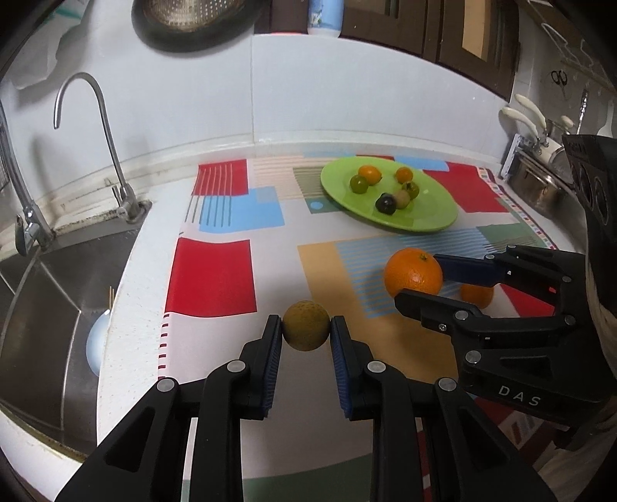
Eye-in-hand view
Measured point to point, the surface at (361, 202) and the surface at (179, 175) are 12.6 inches apart.
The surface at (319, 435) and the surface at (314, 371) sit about 1.9 inches from each other.
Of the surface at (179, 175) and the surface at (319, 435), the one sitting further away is the surface at (179, 175).
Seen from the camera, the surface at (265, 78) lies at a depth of 11.6 inches.
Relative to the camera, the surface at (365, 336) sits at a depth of 7.3 inches.
